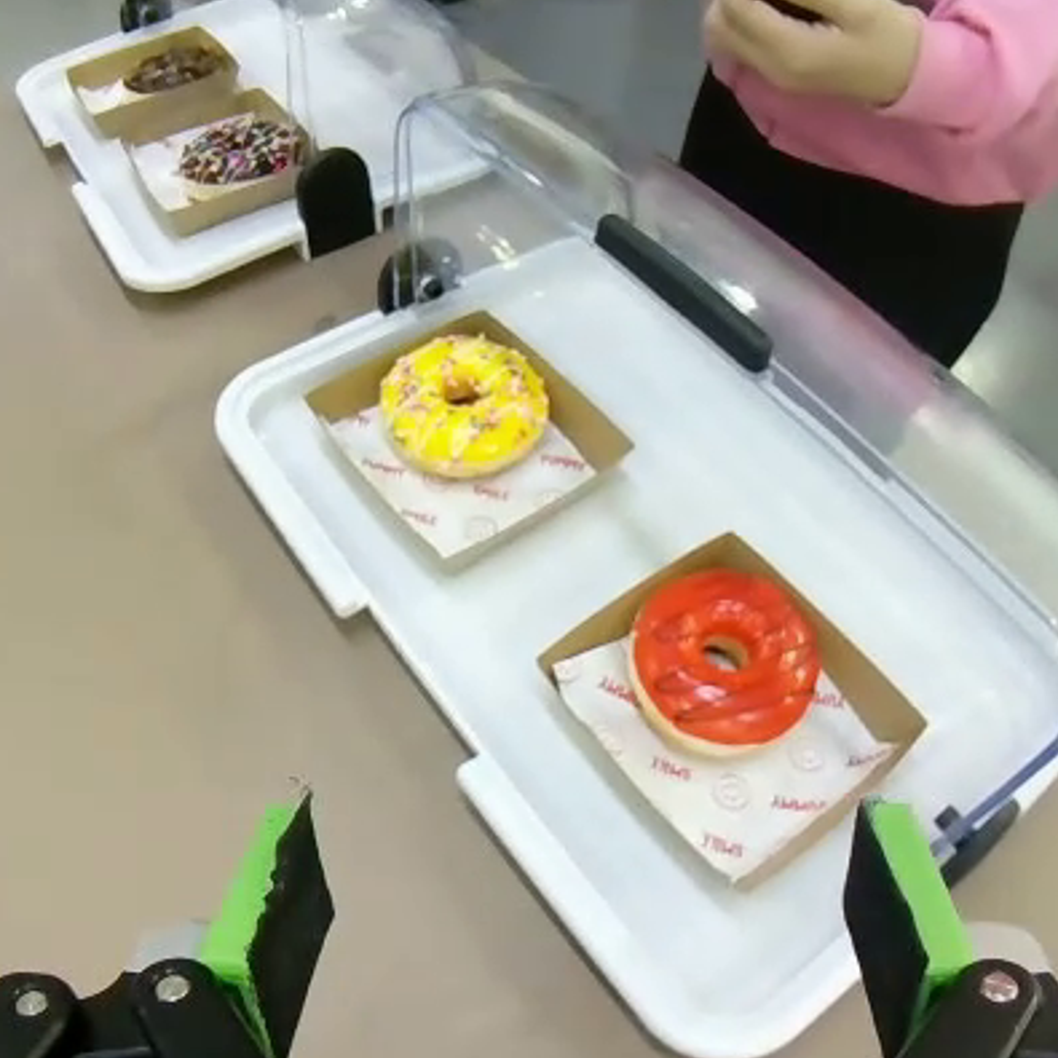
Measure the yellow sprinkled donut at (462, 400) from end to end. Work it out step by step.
True size ≈ 9.3 cm
Endpoints: (381, 407), (547, 407)
Size in the image = 547 − 381 = 166 px
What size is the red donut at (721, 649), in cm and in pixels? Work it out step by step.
True size ≈ 8.9 cm
Endpoints: (633, 664), (818, 664)
Size in the image = 818 − 633 = 185 px
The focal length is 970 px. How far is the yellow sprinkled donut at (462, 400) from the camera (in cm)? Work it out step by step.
Depth = focal length × true size / size in the image = 970 × 9.3 / 166 = 54.3 cm
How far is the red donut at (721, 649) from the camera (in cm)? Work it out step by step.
Depth = focal length × true size / size in the image = 970 × 8.9 / 185 = 46.7 cm
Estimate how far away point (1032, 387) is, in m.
2.045
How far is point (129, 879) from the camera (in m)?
0.401
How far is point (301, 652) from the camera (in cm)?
47.5
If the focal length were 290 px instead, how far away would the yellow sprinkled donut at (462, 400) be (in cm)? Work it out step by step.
Depth = focal length × true size / size in the image = 290 × 9.3 / 166 = 16.2 cm
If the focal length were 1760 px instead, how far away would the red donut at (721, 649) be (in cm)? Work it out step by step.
Depth = focal length × true size / size in the image = 1760 × 8.9 / 185 = 84.7 cm
